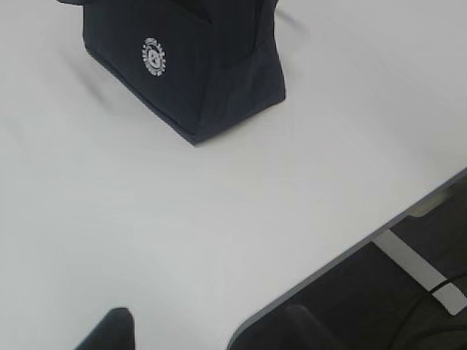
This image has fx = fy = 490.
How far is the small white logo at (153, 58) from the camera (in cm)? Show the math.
True size ≈ 3.4 cm
Edge pixels: (153, 38), (153, 74)
Size in pixels = 74 − 38 = 36 px
Distance from the camera = focal length × true size / size in pixels = 490 × 3.4 / 36 = 46.3 cm
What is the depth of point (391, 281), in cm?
111.5
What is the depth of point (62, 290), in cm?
38.7
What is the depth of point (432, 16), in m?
0.593
